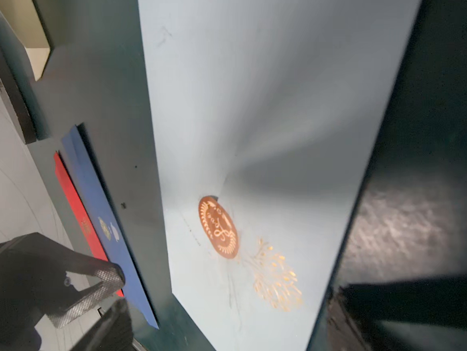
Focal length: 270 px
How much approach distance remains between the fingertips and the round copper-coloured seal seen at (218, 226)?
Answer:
4.5 cm
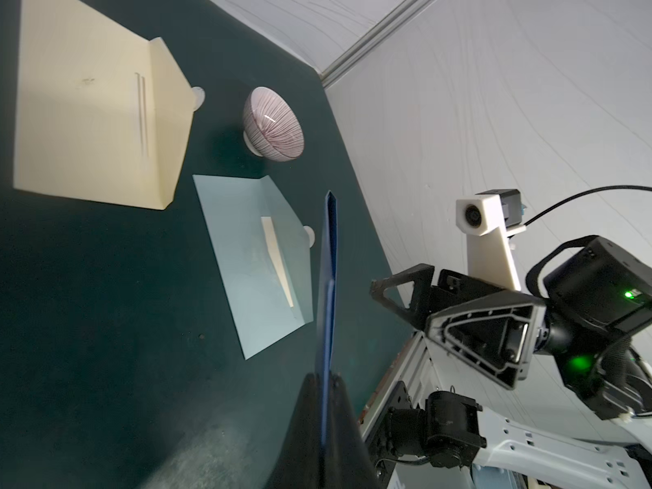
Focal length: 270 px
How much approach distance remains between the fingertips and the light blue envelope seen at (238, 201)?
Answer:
35.4 cm
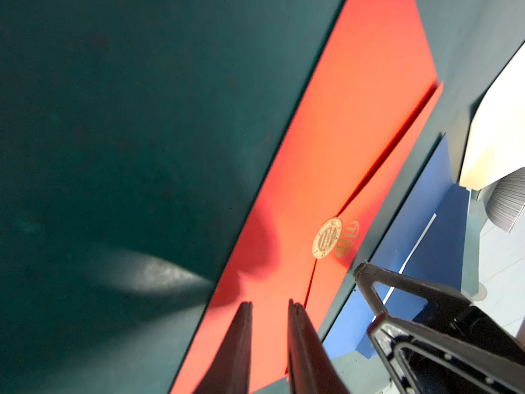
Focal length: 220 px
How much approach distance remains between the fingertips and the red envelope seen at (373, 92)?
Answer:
5.1 cm
